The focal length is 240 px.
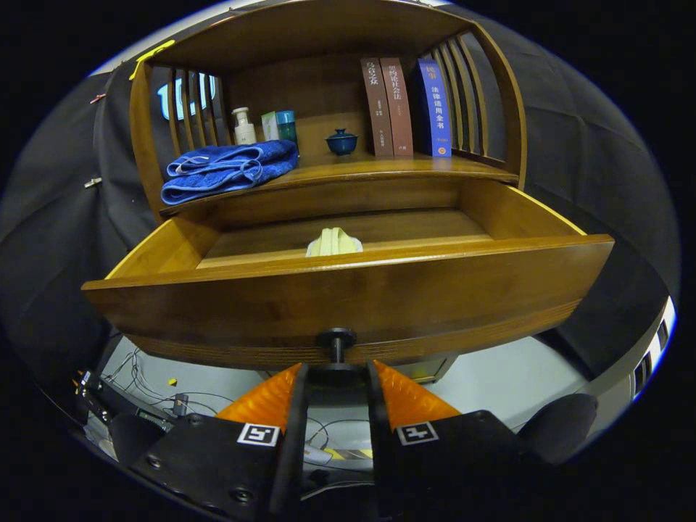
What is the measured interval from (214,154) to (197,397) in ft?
1.76

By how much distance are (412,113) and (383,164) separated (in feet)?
0.81

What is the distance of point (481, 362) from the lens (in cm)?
37.0

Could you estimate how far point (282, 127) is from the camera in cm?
40.3

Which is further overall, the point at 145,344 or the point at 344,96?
the point at 344,96

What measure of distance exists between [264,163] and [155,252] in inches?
7.90

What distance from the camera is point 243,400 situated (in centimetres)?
8.5

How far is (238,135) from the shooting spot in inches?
15.67

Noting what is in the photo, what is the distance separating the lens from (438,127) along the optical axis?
352 mm

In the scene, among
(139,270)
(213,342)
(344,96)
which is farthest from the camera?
(344,96)

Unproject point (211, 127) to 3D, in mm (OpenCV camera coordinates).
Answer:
(-300, -350, 383)

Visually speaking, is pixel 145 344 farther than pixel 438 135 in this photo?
No

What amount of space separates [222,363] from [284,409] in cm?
9.8

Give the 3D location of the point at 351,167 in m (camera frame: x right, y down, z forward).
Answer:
(0.006, -0.146, 0.302)

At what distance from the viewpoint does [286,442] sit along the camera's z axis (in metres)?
0.06

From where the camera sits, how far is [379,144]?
15.58 inches

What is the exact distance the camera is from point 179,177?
0.26 metres

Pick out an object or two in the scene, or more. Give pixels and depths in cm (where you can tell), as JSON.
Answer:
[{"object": "folded blue towel", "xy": [229, 169], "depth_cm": 25.5}, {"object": "small teal box", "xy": [283, 124], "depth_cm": 39.5}, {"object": "lidded blue cup", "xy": [341, 141], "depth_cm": 42.0}, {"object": "wooden cabinet", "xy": [334, 109], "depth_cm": 46.5}, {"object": "pump bottle", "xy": [243, 127], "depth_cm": 39.2}, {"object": "dark knob", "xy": [336, 341]}]
